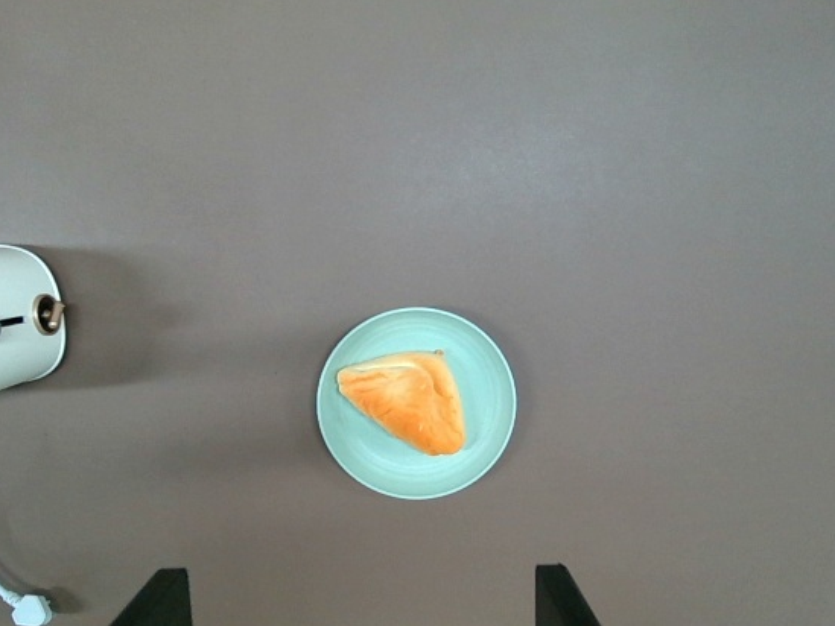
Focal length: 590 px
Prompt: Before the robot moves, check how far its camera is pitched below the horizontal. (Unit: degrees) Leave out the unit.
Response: 84

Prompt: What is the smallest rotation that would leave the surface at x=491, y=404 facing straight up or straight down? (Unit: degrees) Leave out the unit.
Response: 9

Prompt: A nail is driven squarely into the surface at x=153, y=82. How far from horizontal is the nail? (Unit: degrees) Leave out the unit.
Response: 90

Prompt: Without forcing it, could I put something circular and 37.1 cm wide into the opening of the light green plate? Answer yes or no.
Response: no

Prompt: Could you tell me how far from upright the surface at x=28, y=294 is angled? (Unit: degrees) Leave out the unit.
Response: 2

